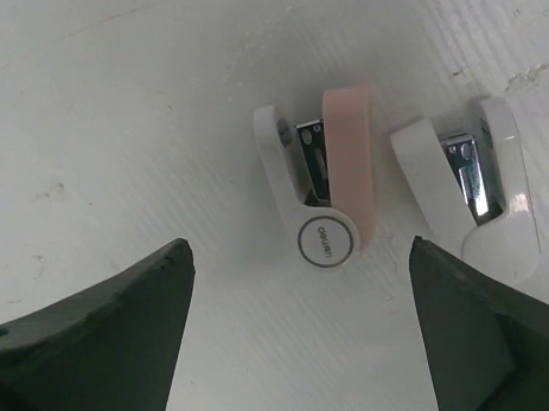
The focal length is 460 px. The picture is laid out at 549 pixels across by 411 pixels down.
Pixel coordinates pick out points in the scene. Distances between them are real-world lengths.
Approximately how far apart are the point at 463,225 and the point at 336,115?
2.36 inches

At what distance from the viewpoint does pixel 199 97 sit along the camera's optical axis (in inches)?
7.62

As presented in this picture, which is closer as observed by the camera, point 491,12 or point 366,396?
point 491,12

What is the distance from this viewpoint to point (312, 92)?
7.16 inches

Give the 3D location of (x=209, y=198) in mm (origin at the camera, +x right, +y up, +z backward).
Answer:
(-28, 3, -207)

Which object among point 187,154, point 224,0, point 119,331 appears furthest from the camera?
point 187,154

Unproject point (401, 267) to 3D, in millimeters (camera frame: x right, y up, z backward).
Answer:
(55, -27, -196)

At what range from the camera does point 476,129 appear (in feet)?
0.559

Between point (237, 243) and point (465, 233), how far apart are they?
0.323 feet

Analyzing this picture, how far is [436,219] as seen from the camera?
0.162 m

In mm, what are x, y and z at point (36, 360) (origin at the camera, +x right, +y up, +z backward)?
(-33, -22, -67)

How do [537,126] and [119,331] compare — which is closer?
[119,331]

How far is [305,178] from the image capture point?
0.180 meters

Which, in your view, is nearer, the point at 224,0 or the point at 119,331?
the point at 119,331

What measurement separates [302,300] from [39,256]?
0.135m

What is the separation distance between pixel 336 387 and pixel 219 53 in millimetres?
162

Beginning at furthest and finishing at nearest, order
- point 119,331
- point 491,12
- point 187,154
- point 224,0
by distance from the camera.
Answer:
point 187,154
point 224,0
point 491,12
point 119,331

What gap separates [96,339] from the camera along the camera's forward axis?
3.37 inches

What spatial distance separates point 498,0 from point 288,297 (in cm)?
14.8

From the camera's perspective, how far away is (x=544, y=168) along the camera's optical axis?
0.170m

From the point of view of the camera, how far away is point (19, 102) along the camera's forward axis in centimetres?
21.4

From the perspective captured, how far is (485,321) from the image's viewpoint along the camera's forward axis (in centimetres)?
8.8

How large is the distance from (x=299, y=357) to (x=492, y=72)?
0.497 ft
